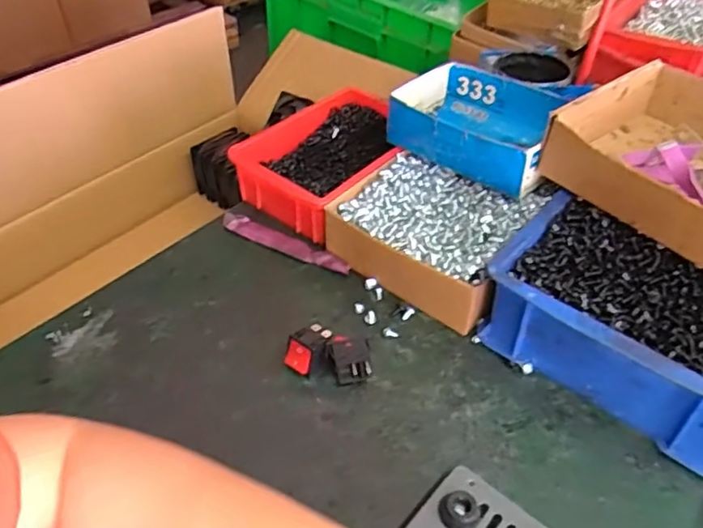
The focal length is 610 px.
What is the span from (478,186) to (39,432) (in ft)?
1.364

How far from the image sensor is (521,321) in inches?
18.11

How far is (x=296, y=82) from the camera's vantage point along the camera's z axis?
99.8 cm

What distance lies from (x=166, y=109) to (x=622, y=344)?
0.743 meters

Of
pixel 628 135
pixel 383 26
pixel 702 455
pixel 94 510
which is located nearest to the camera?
pixel 94 510

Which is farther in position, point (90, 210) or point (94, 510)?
point (90, 210)

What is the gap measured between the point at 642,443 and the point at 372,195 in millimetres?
301

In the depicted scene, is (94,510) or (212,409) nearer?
(94,510)

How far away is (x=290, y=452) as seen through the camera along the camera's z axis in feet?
1.399

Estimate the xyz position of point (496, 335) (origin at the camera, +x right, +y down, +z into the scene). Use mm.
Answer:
(118, 58, 495)

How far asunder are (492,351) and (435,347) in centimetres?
4.6

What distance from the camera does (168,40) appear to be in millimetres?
857

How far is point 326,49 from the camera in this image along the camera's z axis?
98.2cm

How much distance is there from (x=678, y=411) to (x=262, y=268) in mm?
355

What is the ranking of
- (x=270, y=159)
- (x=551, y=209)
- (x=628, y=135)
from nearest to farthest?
(x=551, y=209) → (x=628, y=135) → (x=270, y=159)

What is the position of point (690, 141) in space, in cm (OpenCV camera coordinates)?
(31.6, -11.4, 56.9)

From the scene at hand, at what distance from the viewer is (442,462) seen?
429 millimetres

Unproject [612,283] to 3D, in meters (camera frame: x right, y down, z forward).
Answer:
(0.204, 0.015, 0.477)

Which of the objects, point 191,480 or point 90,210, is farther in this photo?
point 90,210

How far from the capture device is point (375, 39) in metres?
1.026

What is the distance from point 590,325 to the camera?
418mm

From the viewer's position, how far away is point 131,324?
1.689 ft

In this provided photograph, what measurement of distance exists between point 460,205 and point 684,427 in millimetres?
260
